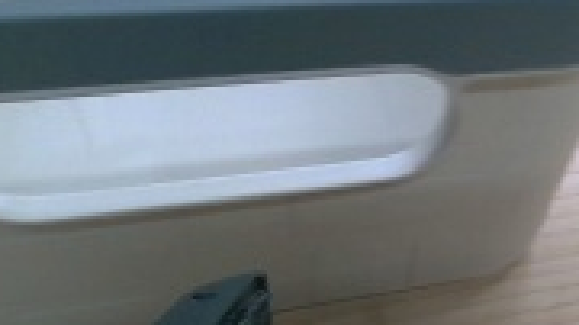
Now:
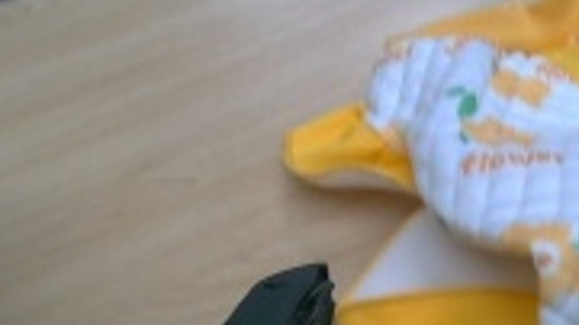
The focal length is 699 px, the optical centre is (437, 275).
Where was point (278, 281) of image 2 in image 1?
on the gripper
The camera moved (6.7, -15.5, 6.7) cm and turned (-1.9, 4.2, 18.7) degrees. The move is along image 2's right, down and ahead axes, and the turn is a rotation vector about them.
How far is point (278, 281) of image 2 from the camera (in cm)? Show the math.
In image 1: it moves with the camera, so can't triangulate
Estimated depth ≈ 9.5 cm
